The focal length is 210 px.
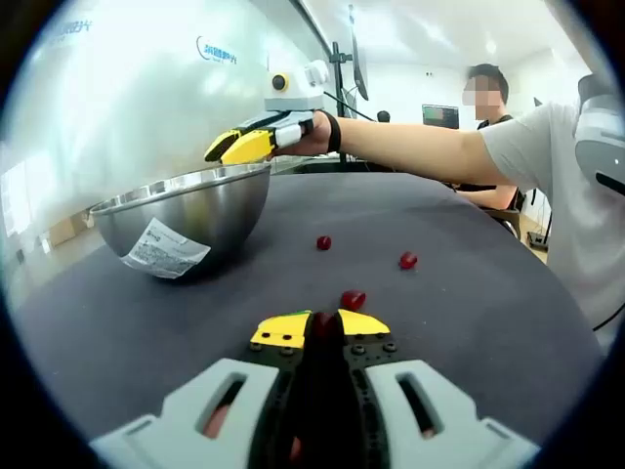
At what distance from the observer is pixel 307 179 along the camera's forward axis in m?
0.692

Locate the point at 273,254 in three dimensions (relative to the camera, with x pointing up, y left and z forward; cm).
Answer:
(-3.0, 4.7, 21.1)

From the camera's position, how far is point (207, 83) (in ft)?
1.700

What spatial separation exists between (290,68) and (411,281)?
0.278 metres

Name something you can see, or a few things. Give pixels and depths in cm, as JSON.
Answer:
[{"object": "worktop", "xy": [469, 313], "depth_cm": 10.6}, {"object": "red candy", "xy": [353, 298], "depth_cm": 13.2}, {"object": "white label", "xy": [162, 250], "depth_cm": 11.0}, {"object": "bowl", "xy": [196, 210], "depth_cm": 11.4}]

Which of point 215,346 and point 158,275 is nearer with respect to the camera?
point 215,346

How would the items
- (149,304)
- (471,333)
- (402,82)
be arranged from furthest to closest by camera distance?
(402,82) → (149,304) → (471,333)

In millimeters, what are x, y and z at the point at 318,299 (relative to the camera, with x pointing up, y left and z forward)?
(-53, 0, 143)

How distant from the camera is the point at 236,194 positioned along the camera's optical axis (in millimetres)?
137

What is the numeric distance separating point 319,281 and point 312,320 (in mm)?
61

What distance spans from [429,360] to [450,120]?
3.513m

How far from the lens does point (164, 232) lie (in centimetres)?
10.3

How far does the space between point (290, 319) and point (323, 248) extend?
0.400 ft

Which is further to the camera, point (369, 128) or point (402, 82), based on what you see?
point (402, 82)

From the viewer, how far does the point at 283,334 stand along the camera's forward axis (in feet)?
0.263

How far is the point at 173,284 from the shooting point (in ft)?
0.516

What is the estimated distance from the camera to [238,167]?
0.798ft

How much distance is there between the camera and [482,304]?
0.109 m
